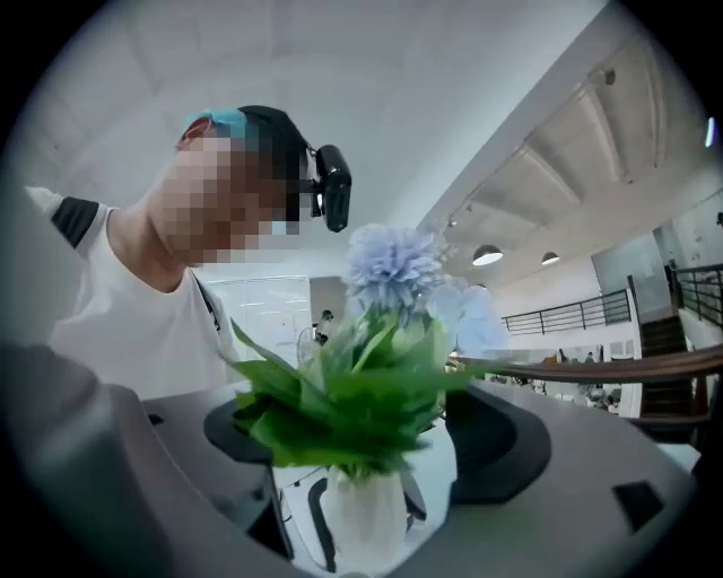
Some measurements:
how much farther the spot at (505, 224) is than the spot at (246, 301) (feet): 3.0
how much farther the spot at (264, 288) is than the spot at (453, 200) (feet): 5.6
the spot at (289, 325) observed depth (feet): 9.1
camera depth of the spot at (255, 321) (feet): 8.8
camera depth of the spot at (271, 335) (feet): 8.7
